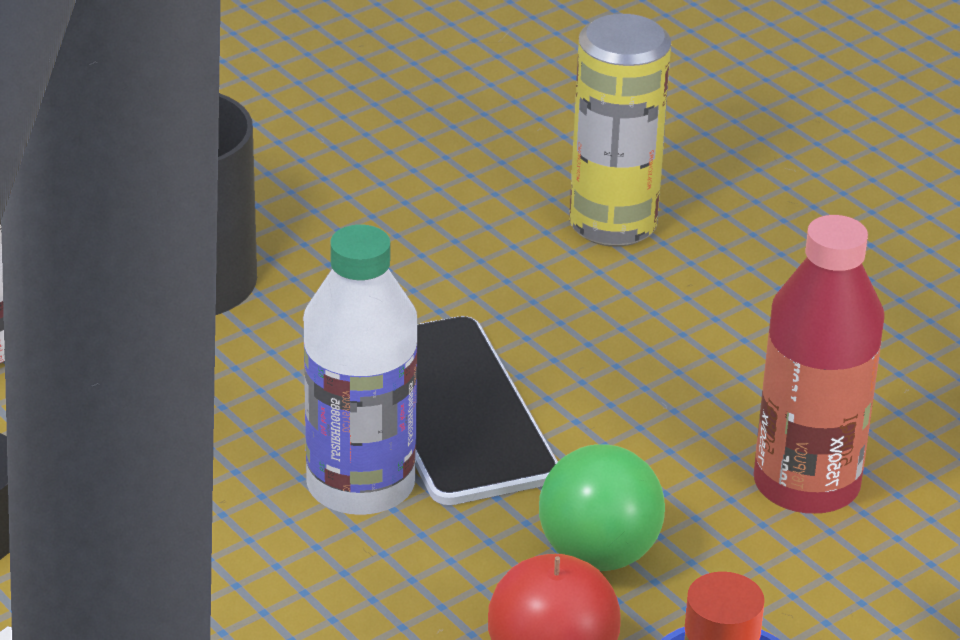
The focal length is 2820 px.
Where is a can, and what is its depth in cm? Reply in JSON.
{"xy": [619, 129], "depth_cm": 162.3}
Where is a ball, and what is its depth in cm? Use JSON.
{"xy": [602, 506], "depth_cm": 140.8}
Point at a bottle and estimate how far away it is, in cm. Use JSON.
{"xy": [820, 374], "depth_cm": 143.3}
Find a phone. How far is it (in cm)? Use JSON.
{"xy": [472, 418], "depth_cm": 153.3}
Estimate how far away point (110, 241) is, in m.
0.964
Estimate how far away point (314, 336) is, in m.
1.423
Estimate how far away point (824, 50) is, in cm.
186.2
